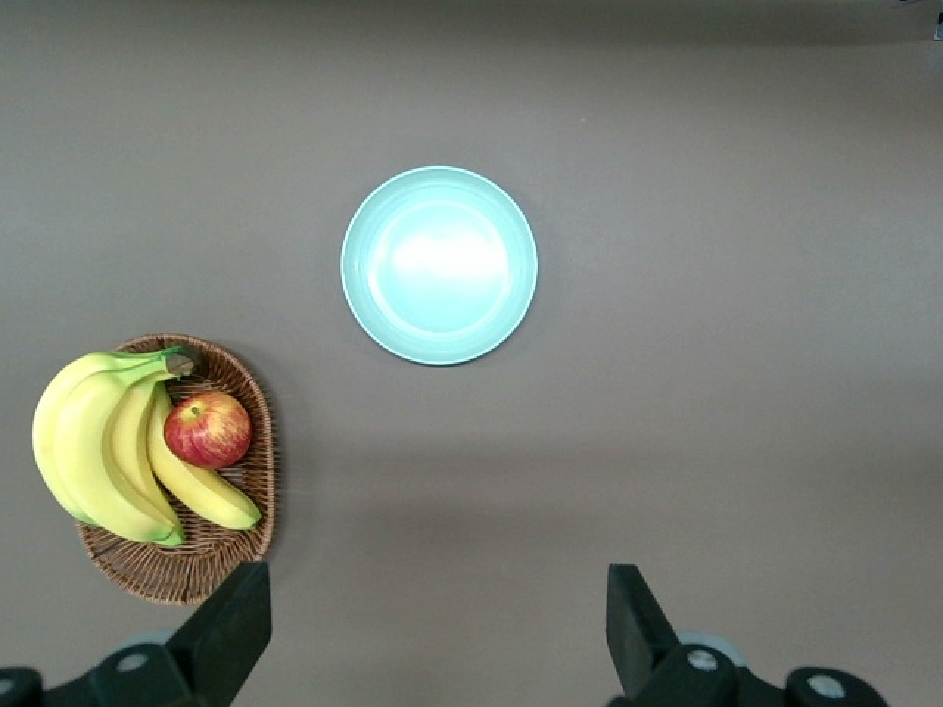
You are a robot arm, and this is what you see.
(1) Is more or less of the red apple found on the photo's right half than on its left half?
Solution: less
(2) From the viewpoint of someone looking back toward the camera, is the red apple on their left or right?
Solution: right
(3) With x growing to the right, is centre_x minus the brown wicker basket at pixel (193, 560)'s x less than zero?
Solution: no
